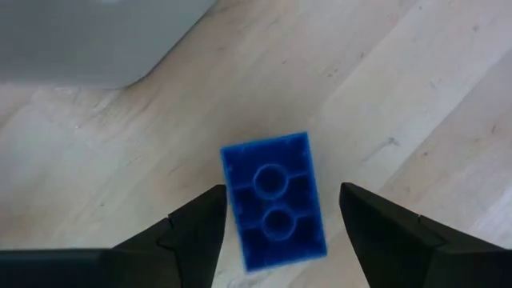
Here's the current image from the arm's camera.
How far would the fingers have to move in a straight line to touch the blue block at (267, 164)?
Approximately 21 mm.
